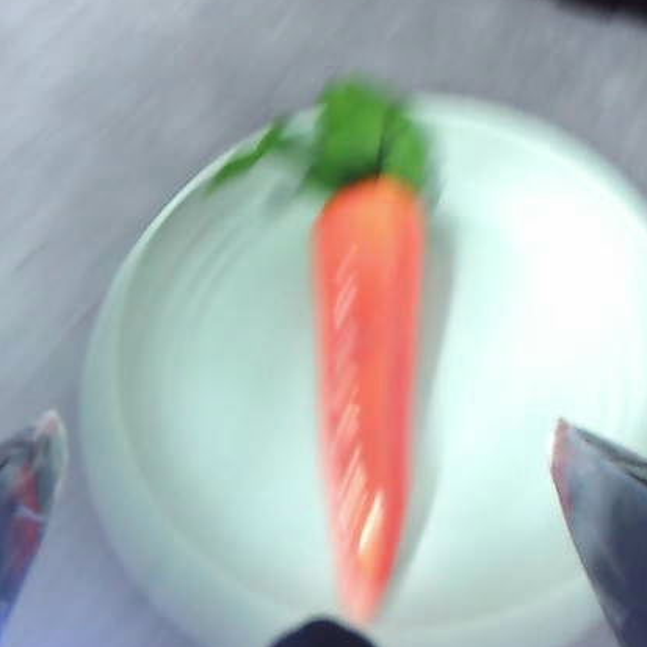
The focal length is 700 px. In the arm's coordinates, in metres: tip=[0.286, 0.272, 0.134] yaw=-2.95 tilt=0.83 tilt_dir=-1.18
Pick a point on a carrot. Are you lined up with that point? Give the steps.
Carrot: pixel (367, 154)
Going straight down, the gripper lands at: (376, 523)
Error right in the picture: about 0.004 m
Error up in the picture: about 0.117 m
Picture right, in the arm's axes = (cos(yaw), sin(yaw)) = (cos(-2.95), sin(-2.95)) = (-0.982, -0.190)
Picture up, in the arm's axes = (-sin(yaw), cos(yaw)) = (0.190, -0.982)
Move = error right * picture right + error up * picture up = 0.004 * (-0.982, -0.190) + 0.117 * (0.190, -0.982) = (0.018, -0.116) m
New position = tip + move = (0.286, 0.272) + (0.018, -0.116) = (0.304, 0.156) m
Distance to move = sqrt(0.018^2 + (-0.116)^2) = 0.117 m
Lined up (within 0.02 m)? 0.117 >= 0.02, so no
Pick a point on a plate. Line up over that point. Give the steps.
Plate: pixel (558, 307)
Going straight down, the gripper lands at: (376, 523)
Error right in the picture: about 0.065 m
Error up in the picture: about 0.070 m
Picture right, in the arm's axes = (cos(yaw), sin(yaw)) = (cos(-2.95), sin(-2.95)) = (-0.982, -0.190)
Picture up, in the arm's axes = (-sin(yaw), cos(yaw)) = (0.190, -0.982)
Move = error right * picture right + error up * picture up = 0.065 * (-0.982, -0.190) + 0.070 * (0.190, -0.982) = (-0.051, -0.081) m
New position = tip + move = (0.286, 0.272) + (-0.051, -0.081) = (0.235, 0.191) m
Distance to move = sqrt((-0.051)^2 + (-0.081)^2) = 0.096 m
Lined up before the move (within 0.02 m)? 0.096 >= 0.02, so no
